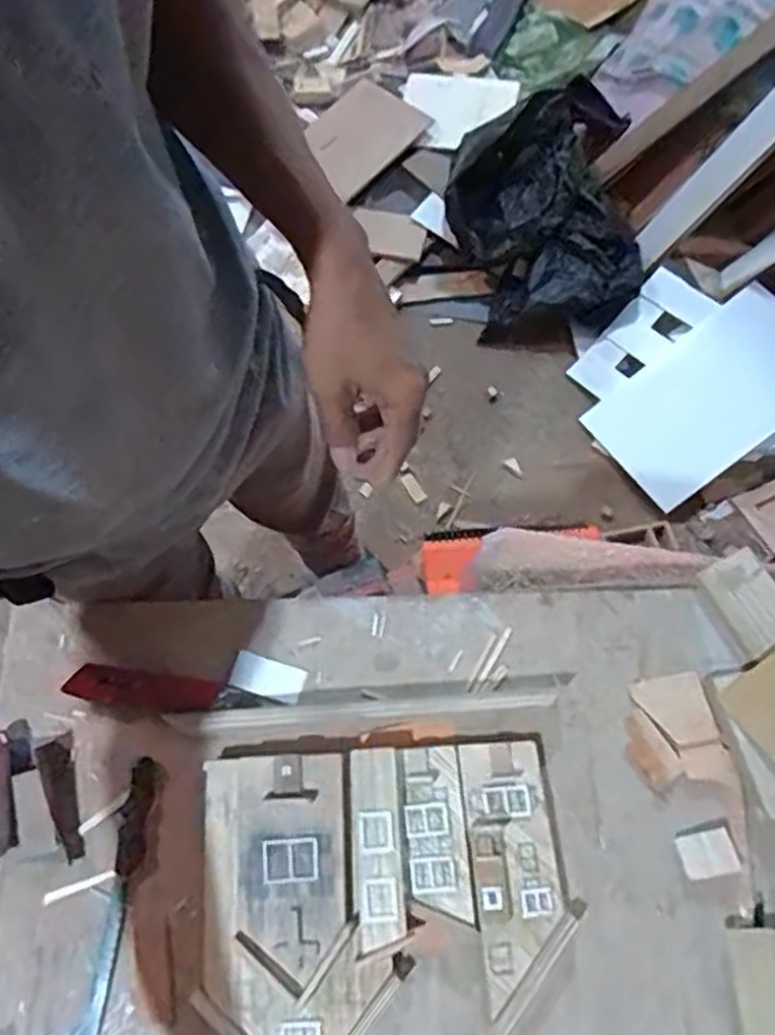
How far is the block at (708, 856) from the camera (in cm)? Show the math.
Endpoints: (679, 859), (736, 848)
True size ~ 4.6 cm
Size in pixels = sqrt((736 - 679)**2 + (859 - 848)**2) = 58 px
Focal length ~ 720 px
Depth = focal length * true size / size in pixels = 720 * 4.6 / 58 = 57.1 cm
